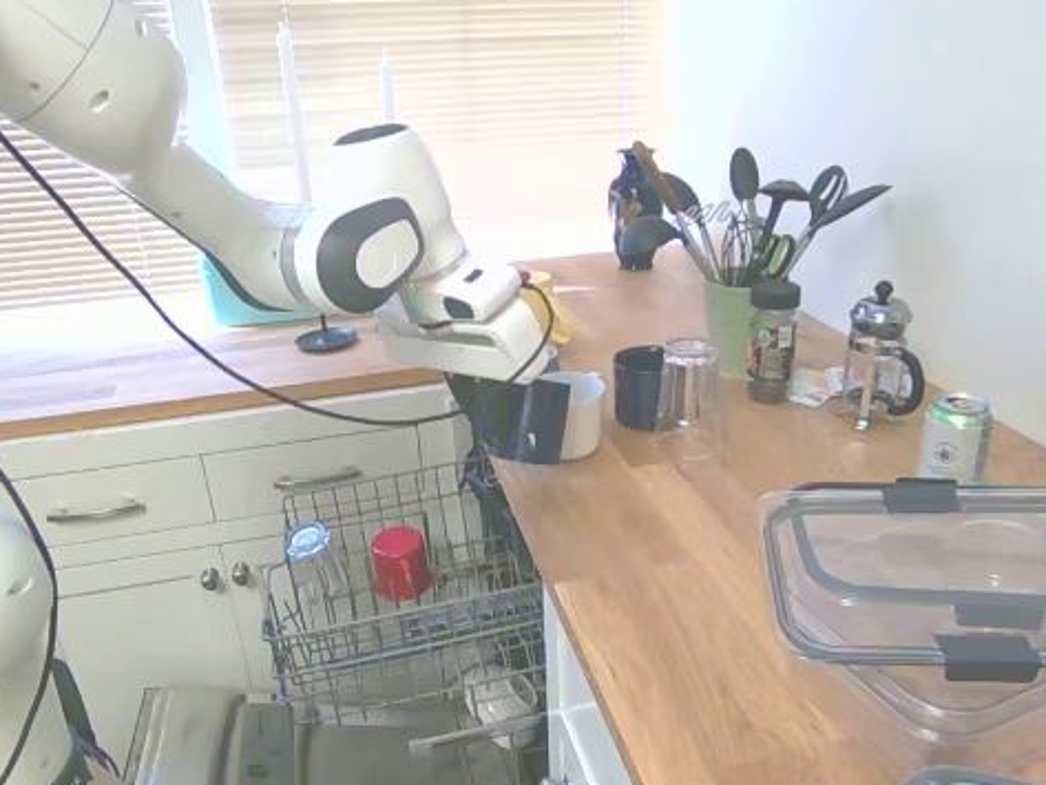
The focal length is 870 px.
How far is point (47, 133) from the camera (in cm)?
55.5
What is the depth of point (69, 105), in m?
0.533
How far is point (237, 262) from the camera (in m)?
0.759
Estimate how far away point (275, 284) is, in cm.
74.2
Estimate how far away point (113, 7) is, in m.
0.542
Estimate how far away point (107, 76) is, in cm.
53.2
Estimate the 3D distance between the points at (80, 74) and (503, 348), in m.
0.406
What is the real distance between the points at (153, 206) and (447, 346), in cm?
29.6
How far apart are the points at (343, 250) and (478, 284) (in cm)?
14.4
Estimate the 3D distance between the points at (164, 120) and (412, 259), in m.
0.230
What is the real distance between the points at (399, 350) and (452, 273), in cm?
15.3
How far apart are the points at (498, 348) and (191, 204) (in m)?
0.292
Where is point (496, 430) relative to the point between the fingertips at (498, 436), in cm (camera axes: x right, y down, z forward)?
-0.2, -0.8, -2.7
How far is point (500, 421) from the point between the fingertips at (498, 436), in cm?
3.1
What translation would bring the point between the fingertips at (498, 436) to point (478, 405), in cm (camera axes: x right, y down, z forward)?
-2.1, -3.4, -2.2
